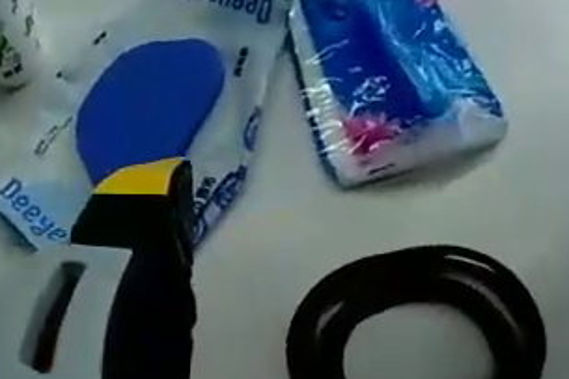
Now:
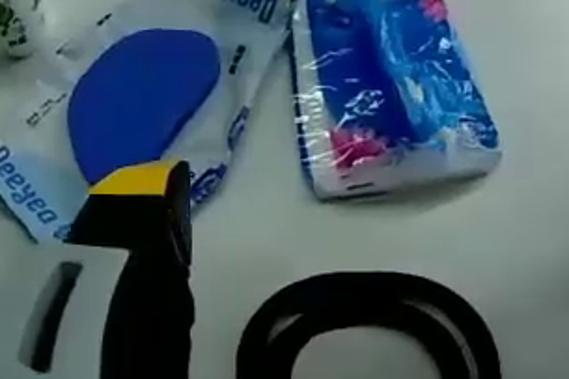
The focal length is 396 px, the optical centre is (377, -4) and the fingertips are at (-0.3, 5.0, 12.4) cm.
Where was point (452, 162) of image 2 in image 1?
[466, 134]
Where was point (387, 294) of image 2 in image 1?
[425, 269]
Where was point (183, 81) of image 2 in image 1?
[190, 89]
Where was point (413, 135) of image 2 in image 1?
[426, 112]
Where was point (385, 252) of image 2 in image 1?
[414, 229]
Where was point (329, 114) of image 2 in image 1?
[339, 105]
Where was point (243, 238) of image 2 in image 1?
[274, 234]
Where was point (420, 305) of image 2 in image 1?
[459, 276]
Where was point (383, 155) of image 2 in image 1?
[399, 137]
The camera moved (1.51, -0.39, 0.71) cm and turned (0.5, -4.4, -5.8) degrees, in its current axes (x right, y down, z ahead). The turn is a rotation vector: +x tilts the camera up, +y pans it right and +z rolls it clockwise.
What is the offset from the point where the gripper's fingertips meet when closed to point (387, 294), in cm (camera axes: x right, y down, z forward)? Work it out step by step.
Match in image 1: (425, 269)
Lens distortion: large, but it has little effect on this depth
Without the rotation = (425, 269) rotated by (-0.5, 4.4, 5.8) degrees = (428, 282)
Disparity in x = 428 - 387 = 41 px
Pixels from centre = 428 - 377 = 51 px
Depth = (focal length * move right - pixels from centre * move ahead) / disparity = (396 * 1.51 - 51 * 0.71) / 41 = (597.96 - 36.21) / 41 = 561.75 / 41 = 13.7 cm
Right of the camera ≈ 0.4 cm
Down from the camera ≈ 13.0 cm
Offset = (right, down, depth) - fingertips = (0.4, 13.0, 13.7) - (-0.3, 5.0, 12.4) = (0.7, 8.0, 1.3) cm
Would the fingertips close on that exact spot? no
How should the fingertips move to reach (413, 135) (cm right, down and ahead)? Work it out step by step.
Match in image 1: (426, 112)
Lens distortion: small
Without the rotation = (426, 112) rotated by (-0.5, 4.4, 5.8) degrees = (445, 123)
Disparity in x = 445 - 413 = 32 px
Pixels from centre = 445 - 377 = 68 px
Depth = (focal length * move right - pixels from centre * move ahead) / disparity = (396 * 1.51 - 68 * 0.71) / 32 = (597.96 - 48.28) / 32 = 549.68 / 32 = 17.2 cm
Right of the camera ≈ 1.6 cm
Down from the camera ≈ 6.3 cm
Offset = (right, down, depth) - fingertips = (1.6, 6.3, 17.2) - (-0.3, 5.0, 12.4) = (1.9, 1.3, 4.8) cm
Would the fingertips close on that exact spot? no
